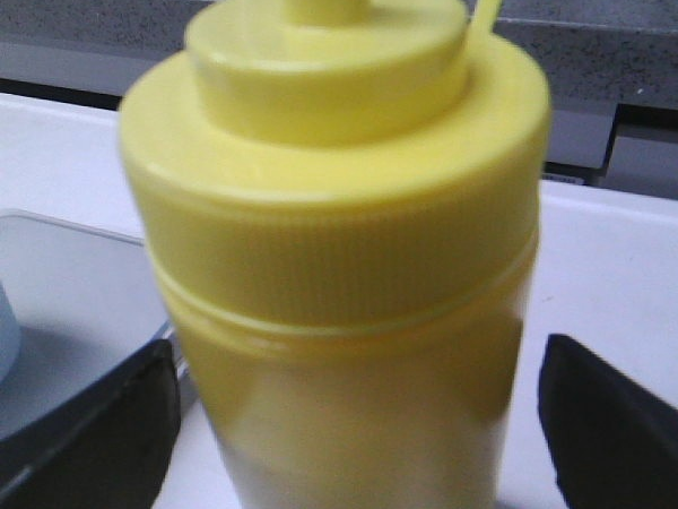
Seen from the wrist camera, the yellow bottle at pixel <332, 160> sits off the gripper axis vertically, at 56 mm up.
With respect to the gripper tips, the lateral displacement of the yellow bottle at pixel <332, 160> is 6 mm to the left.
